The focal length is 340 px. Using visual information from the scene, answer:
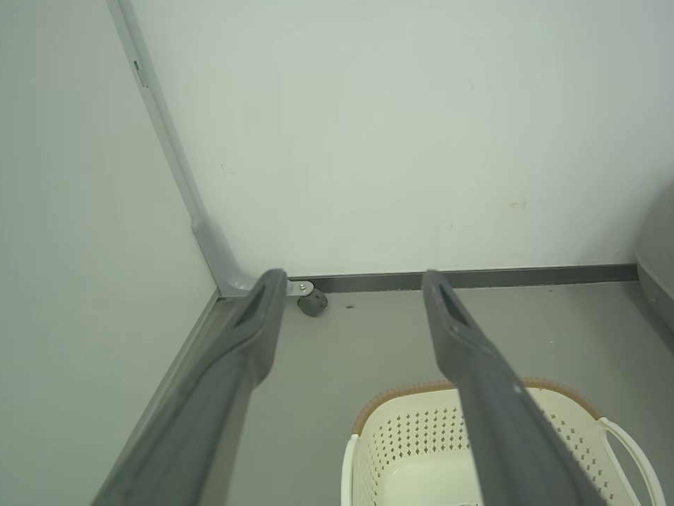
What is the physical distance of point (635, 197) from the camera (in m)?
0.634

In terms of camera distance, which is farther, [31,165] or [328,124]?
[328,124]

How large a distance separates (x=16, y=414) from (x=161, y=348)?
0.246 m

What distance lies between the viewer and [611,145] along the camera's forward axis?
58.6 centimetres

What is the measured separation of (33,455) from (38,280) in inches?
7.71

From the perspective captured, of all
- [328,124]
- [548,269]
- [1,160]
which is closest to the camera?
[1,160]

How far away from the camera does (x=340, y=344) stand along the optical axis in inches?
27.86

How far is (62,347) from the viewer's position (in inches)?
16.26

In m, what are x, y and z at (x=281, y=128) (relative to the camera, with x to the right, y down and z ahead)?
(-0.099, -0.225, 0.631)

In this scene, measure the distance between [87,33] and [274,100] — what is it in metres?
0.272

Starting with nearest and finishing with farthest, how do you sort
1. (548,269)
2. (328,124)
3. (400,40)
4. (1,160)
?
(1,160) → (400,40) → (328,124) → (548,269)

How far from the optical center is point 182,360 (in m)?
0.645

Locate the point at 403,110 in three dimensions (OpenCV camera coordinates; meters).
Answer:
(0.116, -0.246, 0.593)

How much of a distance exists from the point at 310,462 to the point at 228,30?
69.6 centimetres

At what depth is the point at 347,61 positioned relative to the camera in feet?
1.835

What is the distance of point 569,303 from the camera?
71.1 cm

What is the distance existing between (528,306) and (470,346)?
2.450 ft

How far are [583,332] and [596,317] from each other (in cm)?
6.0

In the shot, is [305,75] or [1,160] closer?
[1,160]

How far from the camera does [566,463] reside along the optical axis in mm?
59

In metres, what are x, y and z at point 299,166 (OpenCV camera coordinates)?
(-0.071, -0.167, 0.668)

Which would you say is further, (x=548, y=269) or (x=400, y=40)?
(x=548, y=269)

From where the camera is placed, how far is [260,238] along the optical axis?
30.44 inches
